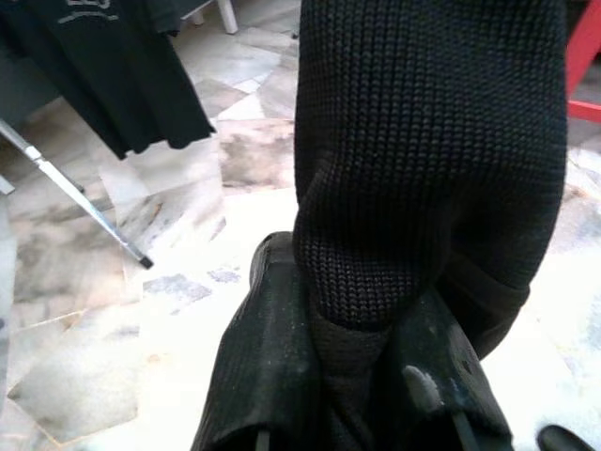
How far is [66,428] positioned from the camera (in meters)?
0.80

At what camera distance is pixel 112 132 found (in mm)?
1052

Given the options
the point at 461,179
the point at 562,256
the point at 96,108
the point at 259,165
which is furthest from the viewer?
the point at 259,165

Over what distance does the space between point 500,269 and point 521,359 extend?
0.78 metres

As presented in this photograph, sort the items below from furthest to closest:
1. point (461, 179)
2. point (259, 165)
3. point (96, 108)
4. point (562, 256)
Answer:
point (259, 165) > point (96, 108) > point (562, 256) > point (461, 179)

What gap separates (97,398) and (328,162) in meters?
0.97

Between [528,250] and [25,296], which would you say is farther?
[25,296]

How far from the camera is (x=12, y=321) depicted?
96.8cm

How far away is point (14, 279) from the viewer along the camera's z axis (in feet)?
3.44

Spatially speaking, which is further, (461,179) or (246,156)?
(246,156)

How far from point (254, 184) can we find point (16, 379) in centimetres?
74.2

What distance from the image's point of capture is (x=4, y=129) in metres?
0.78

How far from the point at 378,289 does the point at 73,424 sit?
3.230ft

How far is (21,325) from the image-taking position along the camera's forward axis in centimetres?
95.8

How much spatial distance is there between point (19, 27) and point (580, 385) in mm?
1332

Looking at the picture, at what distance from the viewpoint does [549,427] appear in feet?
2.10

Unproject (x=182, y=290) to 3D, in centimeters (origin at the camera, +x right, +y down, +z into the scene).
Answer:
(-30.1, 16.1, 93.8)

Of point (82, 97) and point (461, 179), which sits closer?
point (461, 179)

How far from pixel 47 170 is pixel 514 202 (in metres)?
1.01

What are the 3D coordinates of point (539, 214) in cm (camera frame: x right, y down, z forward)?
(4.0, -0.2, 6.4)

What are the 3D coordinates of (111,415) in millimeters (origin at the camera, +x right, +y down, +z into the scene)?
(-407, 401, 795)

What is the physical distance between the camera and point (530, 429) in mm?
651

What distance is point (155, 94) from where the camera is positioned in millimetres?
936
